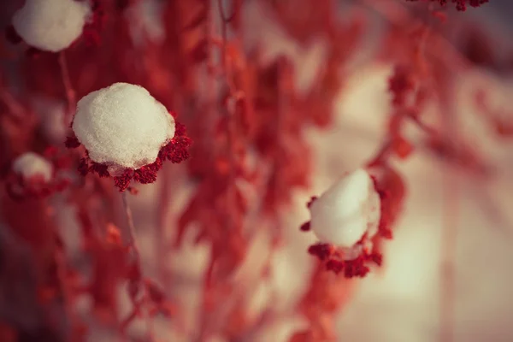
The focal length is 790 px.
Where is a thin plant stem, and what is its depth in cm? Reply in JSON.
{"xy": [67, 85], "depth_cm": 36.7}
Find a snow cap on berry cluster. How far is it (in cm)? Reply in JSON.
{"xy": [122, 126], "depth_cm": 30.2}
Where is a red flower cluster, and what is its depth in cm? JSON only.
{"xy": [144, 172], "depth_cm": 30.3}
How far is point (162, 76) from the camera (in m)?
0.50
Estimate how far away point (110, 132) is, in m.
0.30
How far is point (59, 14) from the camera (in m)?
0.35
